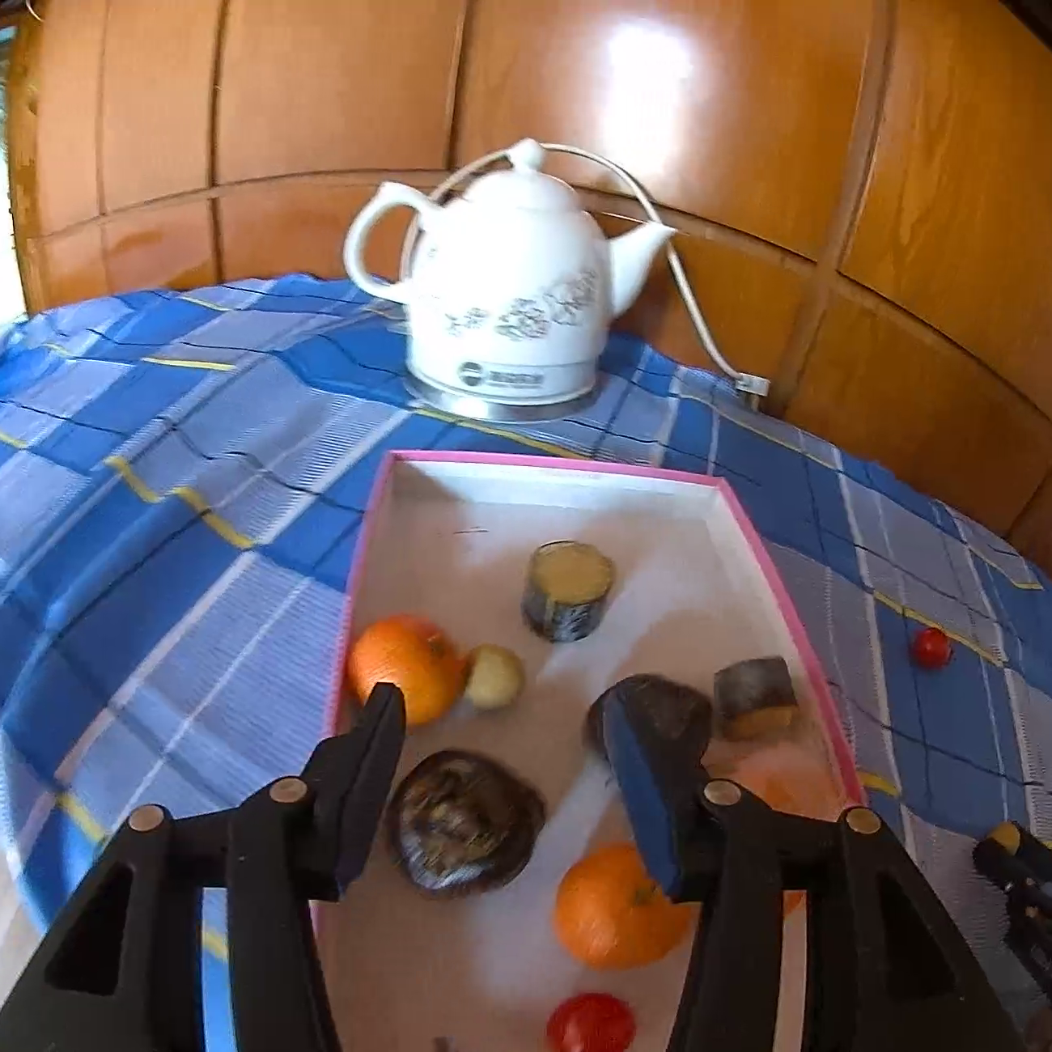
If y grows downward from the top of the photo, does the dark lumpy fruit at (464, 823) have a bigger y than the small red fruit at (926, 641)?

Yes

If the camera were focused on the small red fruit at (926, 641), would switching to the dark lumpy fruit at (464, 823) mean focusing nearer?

Yes

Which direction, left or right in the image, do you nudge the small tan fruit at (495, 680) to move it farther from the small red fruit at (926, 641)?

Left

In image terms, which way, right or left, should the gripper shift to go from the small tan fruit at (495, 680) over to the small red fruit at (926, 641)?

Right

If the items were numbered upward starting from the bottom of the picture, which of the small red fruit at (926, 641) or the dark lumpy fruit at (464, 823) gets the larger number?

The small red fruit

